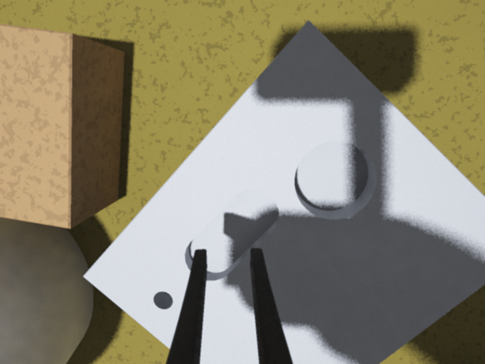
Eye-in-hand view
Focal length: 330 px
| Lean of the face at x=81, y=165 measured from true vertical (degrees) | 0° |
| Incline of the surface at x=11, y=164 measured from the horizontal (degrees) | 0° |
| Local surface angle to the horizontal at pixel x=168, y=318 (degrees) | 0° |
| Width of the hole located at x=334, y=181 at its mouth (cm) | 3.4 cm |
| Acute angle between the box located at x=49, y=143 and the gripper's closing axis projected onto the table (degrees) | 83° |
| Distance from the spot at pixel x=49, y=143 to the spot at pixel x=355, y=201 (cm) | 14.2 cm |
